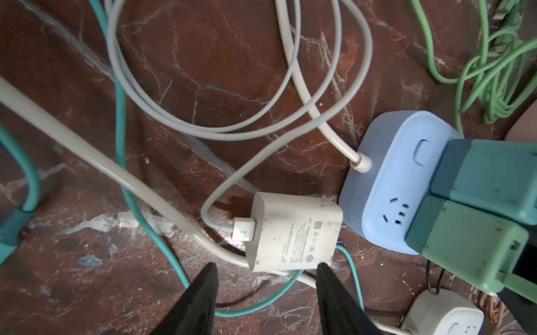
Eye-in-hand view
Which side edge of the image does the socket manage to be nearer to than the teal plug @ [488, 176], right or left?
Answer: Left.
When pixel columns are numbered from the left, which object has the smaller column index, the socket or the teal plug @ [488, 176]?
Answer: The socket.
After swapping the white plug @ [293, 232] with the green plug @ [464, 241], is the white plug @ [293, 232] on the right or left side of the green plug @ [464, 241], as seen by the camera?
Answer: Right.
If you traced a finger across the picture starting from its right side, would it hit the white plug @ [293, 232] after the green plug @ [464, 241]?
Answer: Yes.
